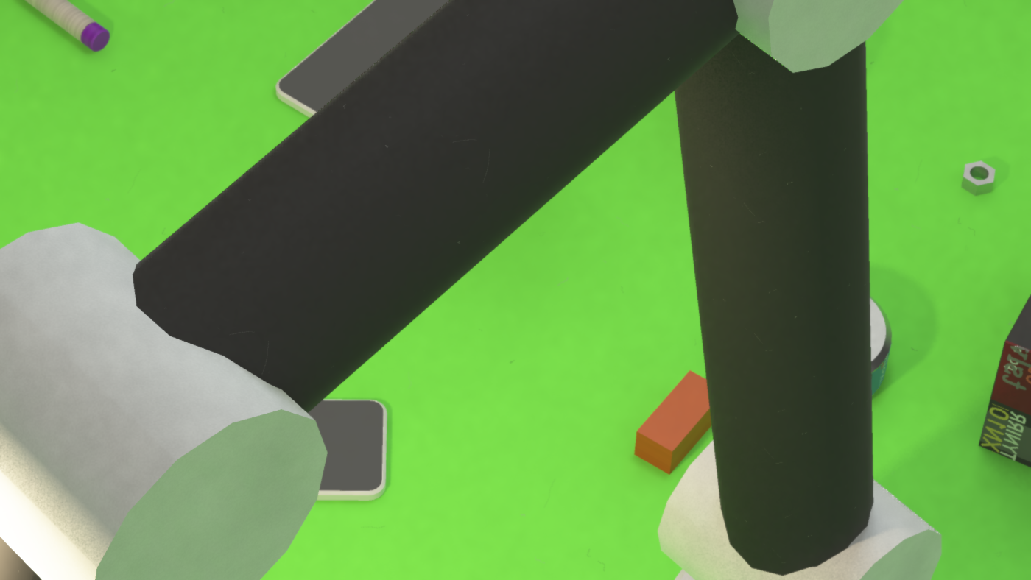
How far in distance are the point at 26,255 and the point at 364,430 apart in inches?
28.43

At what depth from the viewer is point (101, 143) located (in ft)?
6.043

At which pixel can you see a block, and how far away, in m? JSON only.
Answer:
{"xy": [675, 425], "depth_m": 1.679}

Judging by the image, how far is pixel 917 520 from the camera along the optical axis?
58.23 inches

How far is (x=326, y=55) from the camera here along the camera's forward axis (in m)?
1.888

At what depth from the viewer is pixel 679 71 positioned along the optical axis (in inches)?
40.76

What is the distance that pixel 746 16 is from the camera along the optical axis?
1035 mm

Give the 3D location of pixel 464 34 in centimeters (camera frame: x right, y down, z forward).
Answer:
(-1.8, -9.0, 100.6)

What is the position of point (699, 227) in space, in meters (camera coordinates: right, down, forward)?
(0.079, -0.027, 1.234)

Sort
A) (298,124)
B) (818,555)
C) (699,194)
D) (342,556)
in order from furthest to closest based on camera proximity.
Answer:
(298,124) > (342,556) > (818,555) > (699,194)

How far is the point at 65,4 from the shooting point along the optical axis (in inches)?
74.79

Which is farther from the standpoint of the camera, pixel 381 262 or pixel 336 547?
pixel 336 547

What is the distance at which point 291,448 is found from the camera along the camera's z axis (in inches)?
38.16

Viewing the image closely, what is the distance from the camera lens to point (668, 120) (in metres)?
1.871

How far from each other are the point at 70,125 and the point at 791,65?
0.886 m

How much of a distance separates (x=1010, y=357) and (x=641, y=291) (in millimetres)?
250

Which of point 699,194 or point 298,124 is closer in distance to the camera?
point 699,194

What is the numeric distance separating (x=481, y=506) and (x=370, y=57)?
1.200 ft
